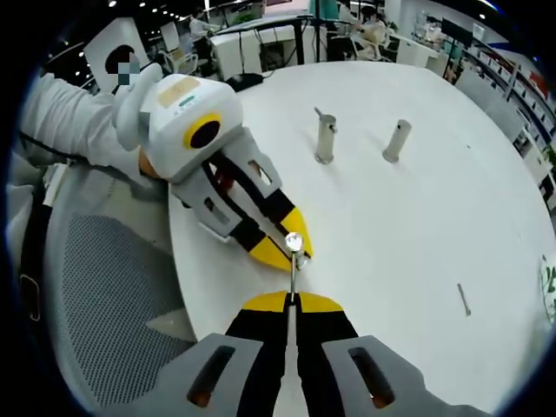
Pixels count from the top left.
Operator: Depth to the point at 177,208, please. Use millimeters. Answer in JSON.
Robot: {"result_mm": 221}
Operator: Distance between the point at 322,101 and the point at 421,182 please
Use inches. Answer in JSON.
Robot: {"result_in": 9}
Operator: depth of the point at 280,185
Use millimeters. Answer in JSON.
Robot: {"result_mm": 151}
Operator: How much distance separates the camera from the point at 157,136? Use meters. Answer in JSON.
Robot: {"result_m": 0.07}
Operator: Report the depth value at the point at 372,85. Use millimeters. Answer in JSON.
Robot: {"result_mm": 348}
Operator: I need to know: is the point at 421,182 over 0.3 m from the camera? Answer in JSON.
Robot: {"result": false}
